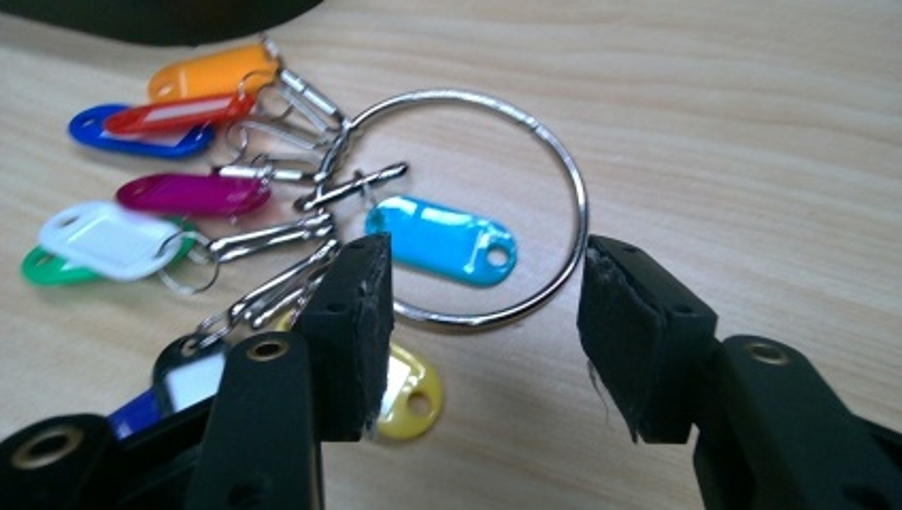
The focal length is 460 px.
The light blue tag: how wide?
1: 0.8 inches
2: 8.8 inches
3: 1.8 inches
4: 4.0 inches
1
Length of the light blue tag (longest side)?
1: 1.9 inches
2: 4.8 inches
3: 3.0 inches
1
